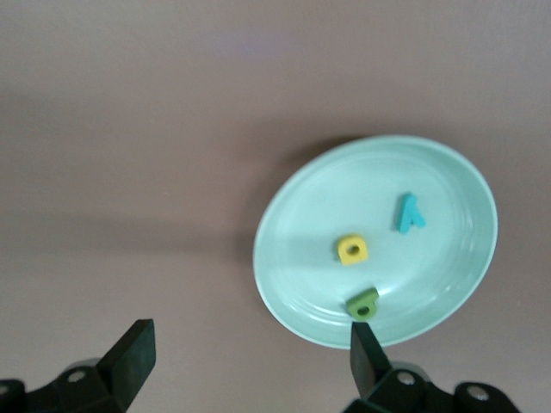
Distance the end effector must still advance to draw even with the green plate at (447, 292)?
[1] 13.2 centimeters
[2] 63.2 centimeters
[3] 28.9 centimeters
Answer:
[1] 13.2 centimeters
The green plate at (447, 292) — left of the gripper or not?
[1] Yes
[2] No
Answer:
[2] No
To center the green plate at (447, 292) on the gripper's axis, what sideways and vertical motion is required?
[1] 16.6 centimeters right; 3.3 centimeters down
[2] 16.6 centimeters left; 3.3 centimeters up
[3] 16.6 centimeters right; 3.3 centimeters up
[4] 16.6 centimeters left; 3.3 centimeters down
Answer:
[1] 16.6 centimeters right; 3.3 centimeters down
